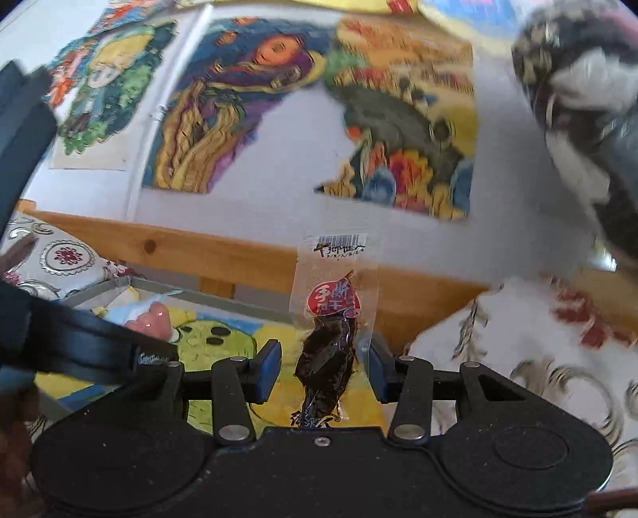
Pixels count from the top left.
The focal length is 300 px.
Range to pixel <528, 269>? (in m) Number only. 0.420
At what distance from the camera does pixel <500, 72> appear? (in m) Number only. 0.416
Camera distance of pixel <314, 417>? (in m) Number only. 0.124
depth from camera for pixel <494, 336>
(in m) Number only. 0.228
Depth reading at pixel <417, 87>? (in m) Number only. 0.420
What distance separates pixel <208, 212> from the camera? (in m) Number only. 0.433
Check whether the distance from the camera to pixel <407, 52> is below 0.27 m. no
